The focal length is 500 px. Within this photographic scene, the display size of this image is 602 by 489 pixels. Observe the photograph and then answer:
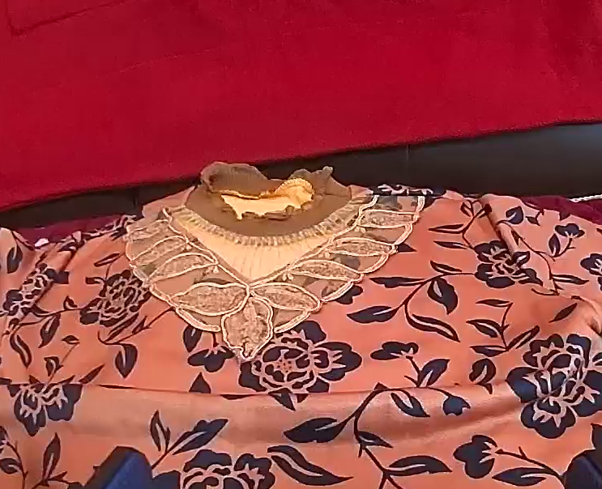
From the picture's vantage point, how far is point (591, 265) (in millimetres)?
357

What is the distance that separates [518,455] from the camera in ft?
0.738

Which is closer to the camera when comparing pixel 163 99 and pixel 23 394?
pixel 23 394

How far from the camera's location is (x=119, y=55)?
56.3cm

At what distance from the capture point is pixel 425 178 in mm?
510

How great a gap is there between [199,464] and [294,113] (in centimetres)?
39.0

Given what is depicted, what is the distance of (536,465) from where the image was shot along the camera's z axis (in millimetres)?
217

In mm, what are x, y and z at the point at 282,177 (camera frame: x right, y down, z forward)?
(-21, -73, 538)

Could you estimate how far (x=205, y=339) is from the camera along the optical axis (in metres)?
0.324

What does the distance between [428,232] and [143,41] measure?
41.8cm

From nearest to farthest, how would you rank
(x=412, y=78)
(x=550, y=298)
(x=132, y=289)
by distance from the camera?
(x=550, y=298) → (x=132, y=289) → (x=412, y=78)

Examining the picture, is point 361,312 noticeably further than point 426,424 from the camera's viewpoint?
Yes

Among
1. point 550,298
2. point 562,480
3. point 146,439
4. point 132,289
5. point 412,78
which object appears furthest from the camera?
point 412,78

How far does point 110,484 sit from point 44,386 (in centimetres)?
23.5

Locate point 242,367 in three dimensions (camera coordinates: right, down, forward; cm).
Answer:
(-3.7, 7.7, 30.4)

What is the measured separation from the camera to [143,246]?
43.3 cm

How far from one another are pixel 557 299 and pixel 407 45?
337mm

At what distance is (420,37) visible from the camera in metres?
0.509

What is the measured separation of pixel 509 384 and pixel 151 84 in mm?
507

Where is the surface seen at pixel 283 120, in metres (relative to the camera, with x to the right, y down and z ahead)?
(-0.020, -0.136, 0.532)

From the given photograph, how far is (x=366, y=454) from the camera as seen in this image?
0.240m

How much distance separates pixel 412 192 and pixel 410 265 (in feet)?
0.335

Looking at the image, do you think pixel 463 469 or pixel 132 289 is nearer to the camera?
pixel 463 469
